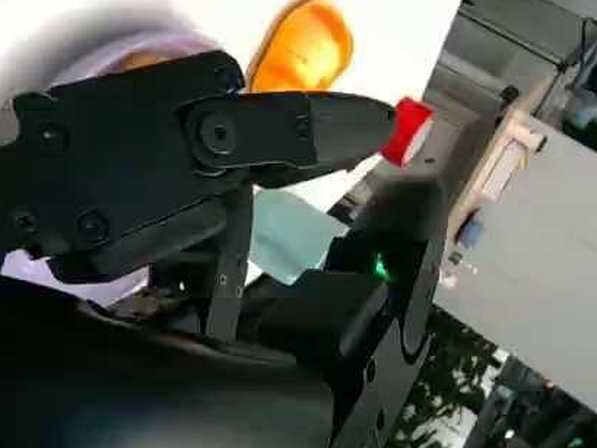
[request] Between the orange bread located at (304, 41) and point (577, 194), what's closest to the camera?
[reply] the orange bread located at (304, 41)
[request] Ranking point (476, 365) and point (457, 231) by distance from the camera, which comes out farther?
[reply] point (476, 365)
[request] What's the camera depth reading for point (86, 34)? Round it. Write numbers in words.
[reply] twenty-nine centimetres
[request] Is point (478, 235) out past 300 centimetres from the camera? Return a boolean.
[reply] false
